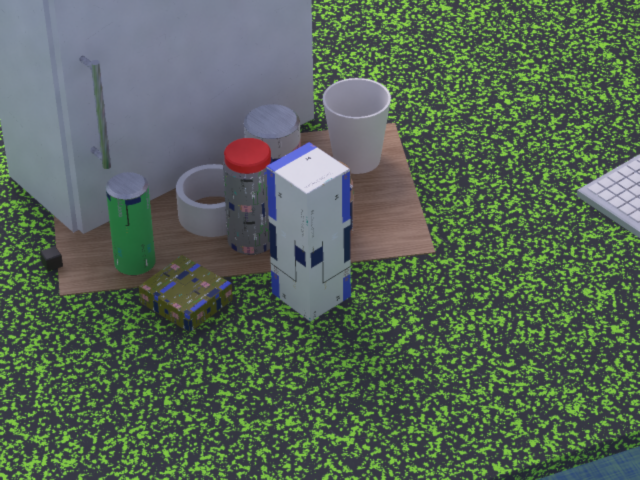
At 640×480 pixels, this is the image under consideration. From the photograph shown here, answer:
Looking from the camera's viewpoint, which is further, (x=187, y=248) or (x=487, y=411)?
(x=187, y=248)

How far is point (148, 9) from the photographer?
92.44 inches

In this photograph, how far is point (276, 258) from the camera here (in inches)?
92.10

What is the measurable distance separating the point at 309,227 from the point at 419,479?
33.1 cm

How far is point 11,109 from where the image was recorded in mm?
2470

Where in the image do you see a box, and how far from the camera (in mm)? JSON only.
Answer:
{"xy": [309, 230], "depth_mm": 2253}

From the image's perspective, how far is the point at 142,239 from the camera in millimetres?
2377

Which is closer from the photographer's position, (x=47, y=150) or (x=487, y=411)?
(x=487, y=411)

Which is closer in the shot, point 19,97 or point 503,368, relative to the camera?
point 503,368

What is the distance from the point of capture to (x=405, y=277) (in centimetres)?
240.8

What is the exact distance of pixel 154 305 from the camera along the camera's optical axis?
2.355 m

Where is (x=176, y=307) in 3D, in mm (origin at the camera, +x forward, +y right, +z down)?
(2324, -177, 83)

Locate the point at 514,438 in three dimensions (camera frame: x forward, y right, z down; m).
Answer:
(2.190, 0.226, 0.231)

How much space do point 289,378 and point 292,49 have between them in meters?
0.514

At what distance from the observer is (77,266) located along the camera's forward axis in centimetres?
243.1

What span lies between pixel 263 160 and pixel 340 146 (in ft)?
0.703

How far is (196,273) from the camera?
2372 millimetres

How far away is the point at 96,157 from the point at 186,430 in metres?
0.413
